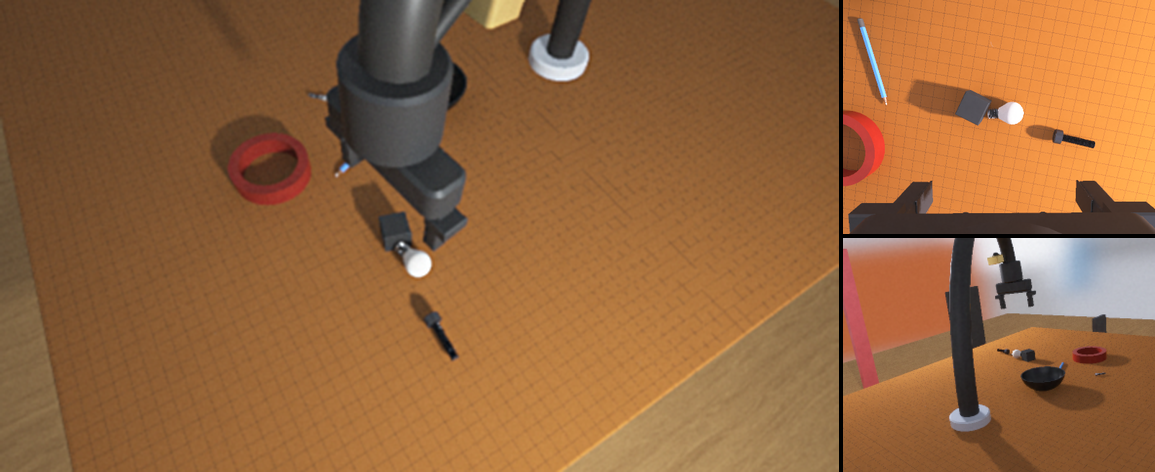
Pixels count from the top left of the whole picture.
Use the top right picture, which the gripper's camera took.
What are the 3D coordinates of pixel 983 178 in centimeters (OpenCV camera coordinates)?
(-2.2, 8.8, 33.5)

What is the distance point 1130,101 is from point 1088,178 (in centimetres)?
12.0

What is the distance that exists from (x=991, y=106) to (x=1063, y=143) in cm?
11.2

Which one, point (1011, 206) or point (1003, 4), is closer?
point (1003, 4)

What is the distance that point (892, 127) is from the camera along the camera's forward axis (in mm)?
333

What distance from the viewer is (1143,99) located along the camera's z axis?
299mm

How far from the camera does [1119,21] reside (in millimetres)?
286

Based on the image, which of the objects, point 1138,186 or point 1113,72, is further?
point 1138,186

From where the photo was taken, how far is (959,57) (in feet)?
1.014

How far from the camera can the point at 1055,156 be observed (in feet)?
1.054

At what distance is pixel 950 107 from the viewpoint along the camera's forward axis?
32.1 centimetres

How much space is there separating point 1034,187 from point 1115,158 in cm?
11.9

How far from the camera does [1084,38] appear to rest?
29.2 cm

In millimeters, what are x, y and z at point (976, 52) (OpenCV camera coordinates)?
(-30, -87, 306)

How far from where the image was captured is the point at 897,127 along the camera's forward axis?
332 millimetres

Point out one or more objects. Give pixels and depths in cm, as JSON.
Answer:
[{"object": "bulb", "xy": [1007, 113], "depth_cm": 28.8}, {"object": "bolt", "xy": [1071, 139], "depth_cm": 30.1}, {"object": "pencil", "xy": [872, 59], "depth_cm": 31.2}, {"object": "cube", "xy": [973, 107], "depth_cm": 28.6}]

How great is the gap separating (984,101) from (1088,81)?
0.460 ft
